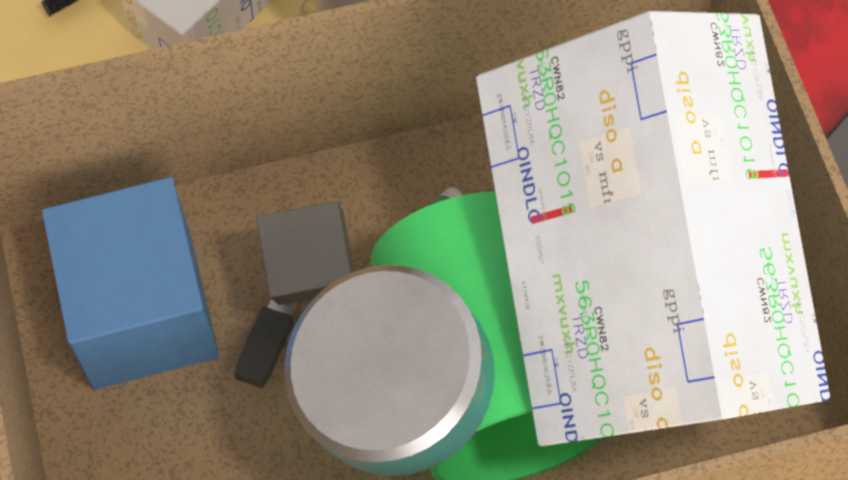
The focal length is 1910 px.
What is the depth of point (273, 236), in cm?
88.4
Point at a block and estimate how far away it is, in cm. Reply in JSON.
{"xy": [129, 283], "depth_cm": 88.5}
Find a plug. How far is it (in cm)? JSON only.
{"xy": [265, 344], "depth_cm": 92.5}
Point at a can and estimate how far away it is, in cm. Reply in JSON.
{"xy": [389, 370], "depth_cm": 79.1}
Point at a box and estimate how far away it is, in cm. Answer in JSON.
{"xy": [651, 228], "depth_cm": 74.4}
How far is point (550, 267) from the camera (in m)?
0.787
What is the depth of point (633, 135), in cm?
74.8
